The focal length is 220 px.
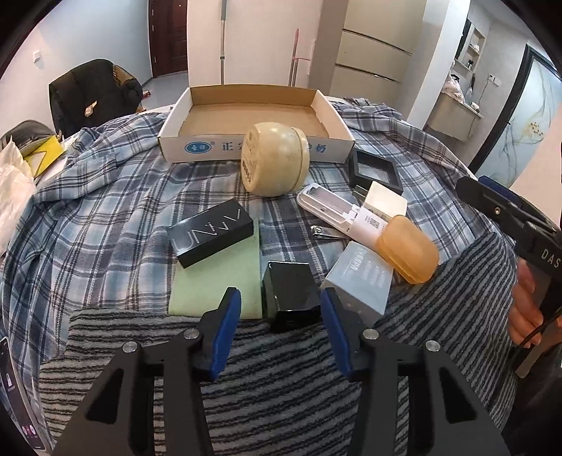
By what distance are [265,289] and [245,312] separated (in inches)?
0.91

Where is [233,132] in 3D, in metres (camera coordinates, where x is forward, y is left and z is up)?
(0.284, 0.070, 0.152)

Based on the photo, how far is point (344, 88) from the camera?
3.549 feet

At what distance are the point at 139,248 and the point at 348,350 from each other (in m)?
0.19

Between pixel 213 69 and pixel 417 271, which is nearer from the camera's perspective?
pixel 417 271

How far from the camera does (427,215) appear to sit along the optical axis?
0.24m

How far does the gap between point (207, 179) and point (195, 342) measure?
7.33 inches

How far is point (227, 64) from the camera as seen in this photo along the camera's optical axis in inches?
46.05

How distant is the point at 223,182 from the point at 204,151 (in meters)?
0.05

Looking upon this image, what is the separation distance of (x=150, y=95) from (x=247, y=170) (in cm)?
331.4

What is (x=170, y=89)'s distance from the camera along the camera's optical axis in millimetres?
2267

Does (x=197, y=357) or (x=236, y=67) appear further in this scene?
(x=236, y=67)

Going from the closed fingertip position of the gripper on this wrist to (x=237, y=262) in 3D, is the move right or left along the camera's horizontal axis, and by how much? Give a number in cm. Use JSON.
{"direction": "left", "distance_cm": 3.4}

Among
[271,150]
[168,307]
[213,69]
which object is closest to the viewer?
[168,307]

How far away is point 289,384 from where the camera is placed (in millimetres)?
100

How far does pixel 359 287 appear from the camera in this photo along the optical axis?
143mm

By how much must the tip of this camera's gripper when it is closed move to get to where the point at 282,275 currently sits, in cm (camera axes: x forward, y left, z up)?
(0.1, -0.1, 1.1)

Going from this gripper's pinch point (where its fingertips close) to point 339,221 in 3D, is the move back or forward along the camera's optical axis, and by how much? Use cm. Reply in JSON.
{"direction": "forward", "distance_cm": 6.3}

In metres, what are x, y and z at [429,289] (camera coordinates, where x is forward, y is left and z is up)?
(0.159, -0.135, -0.048)

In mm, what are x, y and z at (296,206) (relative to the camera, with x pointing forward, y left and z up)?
(220, -17, 32)

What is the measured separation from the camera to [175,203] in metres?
0.20

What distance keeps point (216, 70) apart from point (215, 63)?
2.46 inches

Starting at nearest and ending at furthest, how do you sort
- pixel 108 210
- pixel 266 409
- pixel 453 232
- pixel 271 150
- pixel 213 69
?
1. pixel 266 409
2. pixel 271 150
3. pixel 108 210
4. pixel 453 232
5. pixel 213 69

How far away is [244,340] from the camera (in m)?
0.13

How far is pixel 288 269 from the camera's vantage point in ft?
0.45

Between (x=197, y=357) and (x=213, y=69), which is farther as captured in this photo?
(x=213, y=69)

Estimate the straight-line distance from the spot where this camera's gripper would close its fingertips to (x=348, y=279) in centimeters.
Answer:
5.1
